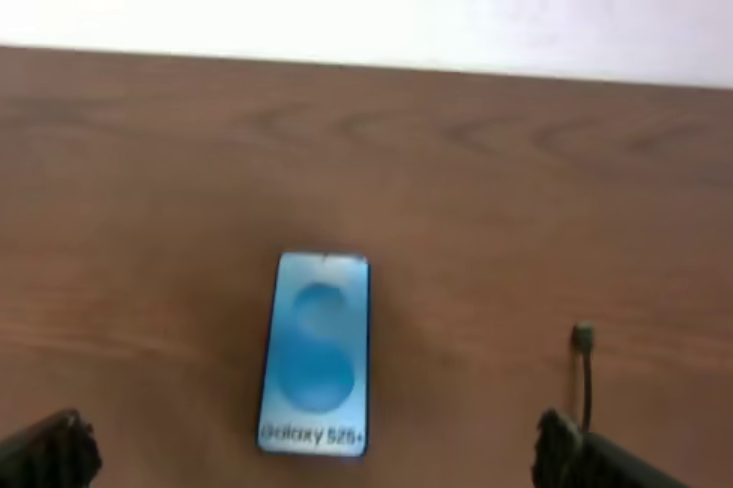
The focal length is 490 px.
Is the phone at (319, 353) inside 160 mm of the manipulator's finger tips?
no
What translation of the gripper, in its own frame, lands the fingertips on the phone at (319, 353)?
right: 1 mm, then down: 135 mm, then forward: 217 mm
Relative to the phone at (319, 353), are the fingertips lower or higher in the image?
lower
